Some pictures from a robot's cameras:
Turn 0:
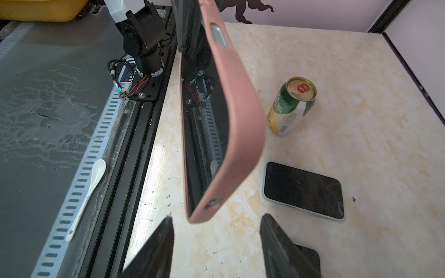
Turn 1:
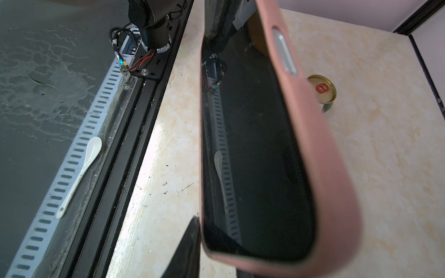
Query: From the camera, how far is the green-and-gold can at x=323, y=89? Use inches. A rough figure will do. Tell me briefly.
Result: Somewhere near 11 inches.
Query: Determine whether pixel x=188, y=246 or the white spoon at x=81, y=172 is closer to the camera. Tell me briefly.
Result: Pretty sure it's pixel x=188, y=246.
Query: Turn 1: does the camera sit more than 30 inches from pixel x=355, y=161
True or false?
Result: false
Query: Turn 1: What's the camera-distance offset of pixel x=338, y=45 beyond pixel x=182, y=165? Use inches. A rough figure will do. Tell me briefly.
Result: 7 inches.
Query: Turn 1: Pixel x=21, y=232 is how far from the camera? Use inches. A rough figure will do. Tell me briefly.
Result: Its depth is about 10 inches.
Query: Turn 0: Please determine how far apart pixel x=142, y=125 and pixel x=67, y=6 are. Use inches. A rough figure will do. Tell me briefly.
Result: Close to 18 inches.
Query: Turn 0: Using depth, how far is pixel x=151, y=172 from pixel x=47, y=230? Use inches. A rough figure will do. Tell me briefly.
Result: I'd say 7 inches.
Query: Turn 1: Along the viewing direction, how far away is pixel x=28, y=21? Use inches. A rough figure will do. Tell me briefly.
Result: Pixel x=28, y=21 sits about 15 inches away.
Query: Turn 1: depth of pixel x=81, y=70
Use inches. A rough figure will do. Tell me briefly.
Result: Roughly 14 inches from the viewpoint.
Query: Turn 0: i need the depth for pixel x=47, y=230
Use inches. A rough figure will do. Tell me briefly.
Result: 11 inches or so.
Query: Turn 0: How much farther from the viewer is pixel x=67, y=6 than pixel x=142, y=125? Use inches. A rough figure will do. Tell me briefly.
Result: Something like 4 inches.
